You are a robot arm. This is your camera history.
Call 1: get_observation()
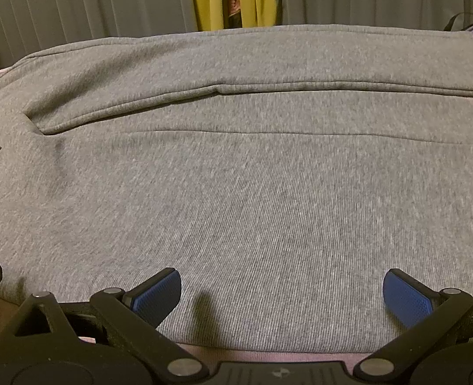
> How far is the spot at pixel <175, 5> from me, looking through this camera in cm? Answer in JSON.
{"answer_cm": 113.4}
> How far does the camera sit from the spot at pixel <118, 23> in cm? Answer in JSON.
{"answer_cm": 120.6}
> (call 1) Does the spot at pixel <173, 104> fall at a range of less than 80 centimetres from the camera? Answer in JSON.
{"answer": true}
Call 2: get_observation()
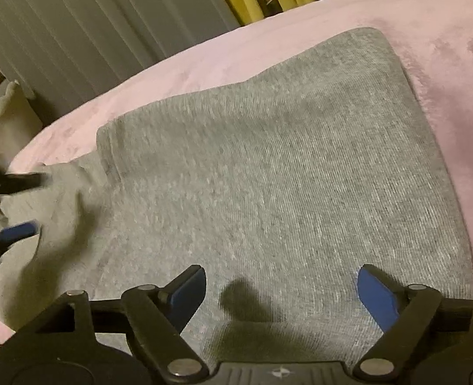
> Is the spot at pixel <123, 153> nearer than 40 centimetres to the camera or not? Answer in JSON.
{"answer": true}
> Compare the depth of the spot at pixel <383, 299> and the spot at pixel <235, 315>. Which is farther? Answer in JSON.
{"answer": "spot at pixel <235, 315>"}
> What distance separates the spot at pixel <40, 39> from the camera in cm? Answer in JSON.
{"answer_cm": 130.7}
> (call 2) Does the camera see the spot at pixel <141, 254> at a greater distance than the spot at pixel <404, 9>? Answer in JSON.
{"answer": false}
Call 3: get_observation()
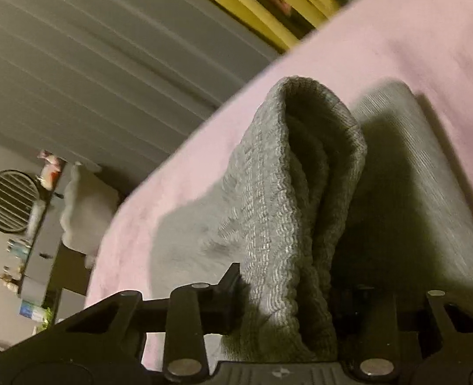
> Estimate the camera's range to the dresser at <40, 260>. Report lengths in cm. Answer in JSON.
{"answer_cm": 166.2}
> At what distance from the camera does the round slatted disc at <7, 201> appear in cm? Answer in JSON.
{"answer_cm": 195.4}
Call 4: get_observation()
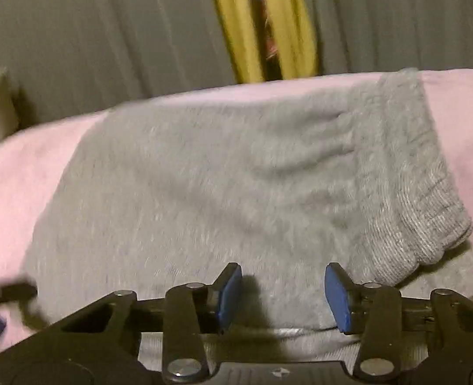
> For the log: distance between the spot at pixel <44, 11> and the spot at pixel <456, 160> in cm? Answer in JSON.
{"answer_cm": 166.8}
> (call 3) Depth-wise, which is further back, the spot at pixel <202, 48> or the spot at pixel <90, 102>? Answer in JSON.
{"answer": "spot at pixel <90, 102>"}
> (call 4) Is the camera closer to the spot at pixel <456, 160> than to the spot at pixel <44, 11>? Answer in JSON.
{"answer": true}
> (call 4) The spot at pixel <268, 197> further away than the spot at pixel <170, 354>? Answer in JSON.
{"answer": true}
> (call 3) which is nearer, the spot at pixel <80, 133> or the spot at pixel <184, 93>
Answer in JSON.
{"answer": "spot at pixel <184, 93>"}
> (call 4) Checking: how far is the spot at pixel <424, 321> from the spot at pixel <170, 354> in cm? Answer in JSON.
{"answer_cm": 6.7}
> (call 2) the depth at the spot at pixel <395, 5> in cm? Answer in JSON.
{"answer_cm": 32.9}
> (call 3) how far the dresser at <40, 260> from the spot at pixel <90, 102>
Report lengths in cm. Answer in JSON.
{"answer_cm": 96.7}
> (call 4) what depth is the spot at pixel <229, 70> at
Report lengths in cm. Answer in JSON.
{"answer_cm": 119.1}
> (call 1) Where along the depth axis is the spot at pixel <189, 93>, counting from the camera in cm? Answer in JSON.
{"answer_cm": 31.8}
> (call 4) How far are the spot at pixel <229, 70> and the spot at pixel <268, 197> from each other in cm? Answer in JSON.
{"answer_cm": 111.2}
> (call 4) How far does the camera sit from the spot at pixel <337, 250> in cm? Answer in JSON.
{"answer_cm": 14.9}
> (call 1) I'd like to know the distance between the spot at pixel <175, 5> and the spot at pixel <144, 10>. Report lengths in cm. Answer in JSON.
{"answer_cm": 13.8}
